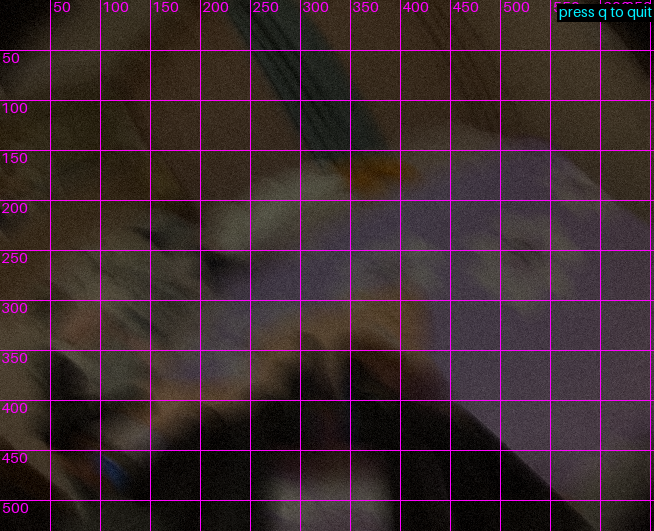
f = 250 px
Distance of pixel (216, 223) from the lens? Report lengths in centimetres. 87.8 centimeters
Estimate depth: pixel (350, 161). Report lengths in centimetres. 135.1 centimeters
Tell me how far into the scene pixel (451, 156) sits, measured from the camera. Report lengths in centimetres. 74.3 centimeters
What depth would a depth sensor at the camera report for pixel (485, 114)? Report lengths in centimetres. 101.9 centimeters
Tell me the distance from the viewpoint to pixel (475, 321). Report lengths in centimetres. 32.3 centimeters
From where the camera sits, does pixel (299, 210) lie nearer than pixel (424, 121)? yes
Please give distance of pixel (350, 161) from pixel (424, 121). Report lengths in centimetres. 50.4 centimeters
